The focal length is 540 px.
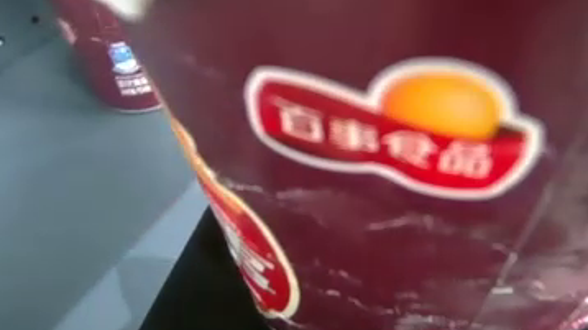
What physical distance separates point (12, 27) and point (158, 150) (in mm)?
122

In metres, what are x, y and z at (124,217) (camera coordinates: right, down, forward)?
(-0.082, 0.025, 0.276)

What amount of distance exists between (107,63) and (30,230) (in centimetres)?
9.0

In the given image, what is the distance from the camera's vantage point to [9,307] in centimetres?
24.9

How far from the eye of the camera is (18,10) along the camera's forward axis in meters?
0.331

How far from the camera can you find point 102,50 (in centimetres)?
28.4

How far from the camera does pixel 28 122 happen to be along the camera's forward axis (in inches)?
12.39

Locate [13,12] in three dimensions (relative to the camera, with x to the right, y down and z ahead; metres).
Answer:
(-0.163, -0.091, 0.330)

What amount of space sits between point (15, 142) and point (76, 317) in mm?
114

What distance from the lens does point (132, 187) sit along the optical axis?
0.287 meters

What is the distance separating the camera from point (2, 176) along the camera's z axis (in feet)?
0.959

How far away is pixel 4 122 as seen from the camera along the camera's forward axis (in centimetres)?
31.4

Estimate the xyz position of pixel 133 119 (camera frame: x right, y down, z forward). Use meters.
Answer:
(-0.090, -0.027, 0.318)

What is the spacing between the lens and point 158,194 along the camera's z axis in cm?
28.5

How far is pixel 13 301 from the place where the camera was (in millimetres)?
250
